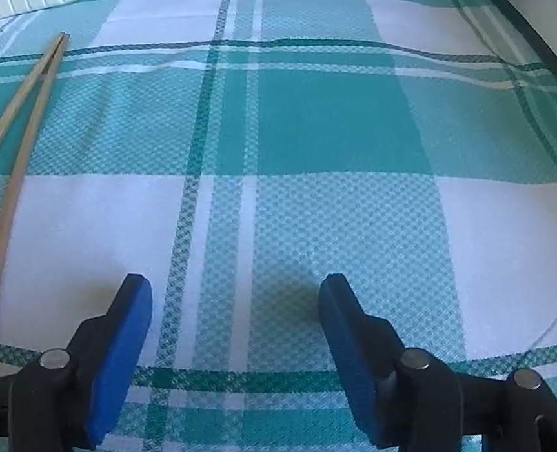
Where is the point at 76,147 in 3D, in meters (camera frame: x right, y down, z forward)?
(-0.089, -0.033, 0.157)

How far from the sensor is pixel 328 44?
20.6 cm

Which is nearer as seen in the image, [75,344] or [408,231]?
[75,344]

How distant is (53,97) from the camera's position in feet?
0.573

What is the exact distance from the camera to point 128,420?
4.03 inches

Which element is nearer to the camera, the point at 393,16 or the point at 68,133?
the point at 68,133

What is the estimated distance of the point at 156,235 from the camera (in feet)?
0.449

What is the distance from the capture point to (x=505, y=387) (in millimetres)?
72

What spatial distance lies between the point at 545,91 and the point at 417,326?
17.8 centimetres

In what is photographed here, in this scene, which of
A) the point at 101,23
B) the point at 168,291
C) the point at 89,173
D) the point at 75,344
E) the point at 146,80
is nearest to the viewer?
the point at 75,344

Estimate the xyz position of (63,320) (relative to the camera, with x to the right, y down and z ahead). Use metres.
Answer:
(-0.070, 0.034, 0.116)

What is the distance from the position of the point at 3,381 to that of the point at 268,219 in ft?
0.334

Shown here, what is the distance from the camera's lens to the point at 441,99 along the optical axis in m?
0.184

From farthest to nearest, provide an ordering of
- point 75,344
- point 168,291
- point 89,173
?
point 89,173 → point 168,291 → point 75,344

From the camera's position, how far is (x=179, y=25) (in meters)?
0.213

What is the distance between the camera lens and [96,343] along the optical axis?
0.080 metres

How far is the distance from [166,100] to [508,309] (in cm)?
17.2

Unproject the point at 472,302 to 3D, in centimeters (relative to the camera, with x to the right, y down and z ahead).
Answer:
(6.9, 2.9, 12.8)

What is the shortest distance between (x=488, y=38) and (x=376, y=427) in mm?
257

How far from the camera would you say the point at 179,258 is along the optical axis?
0.133 m

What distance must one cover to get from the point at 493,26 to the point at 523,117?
101 mm

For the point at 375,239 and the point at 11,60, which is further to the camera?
the point at 11,60

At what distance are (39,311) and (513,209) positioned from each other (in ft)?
0.618
